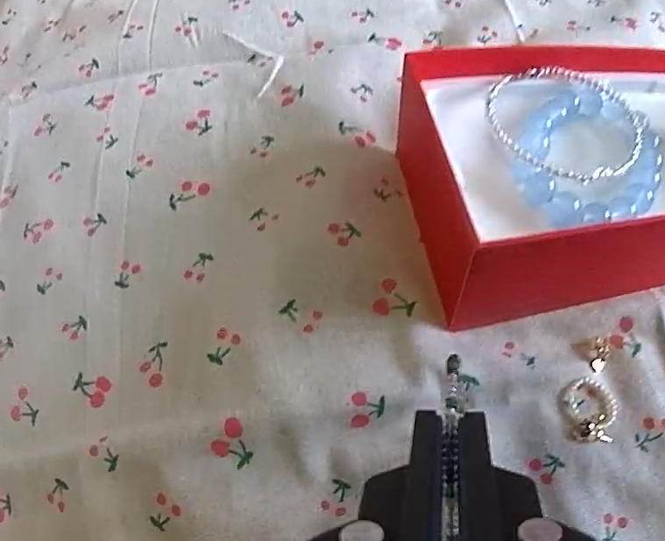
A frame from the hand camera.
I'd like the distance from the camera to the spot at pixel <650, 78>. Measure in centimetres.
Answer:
About 20.5 centimetres from the camera.
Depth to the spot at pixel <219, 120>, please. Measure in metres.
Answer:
Its depth is about 0.244 metres.
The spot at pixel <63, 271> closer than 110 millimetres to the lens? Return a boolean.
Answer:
False
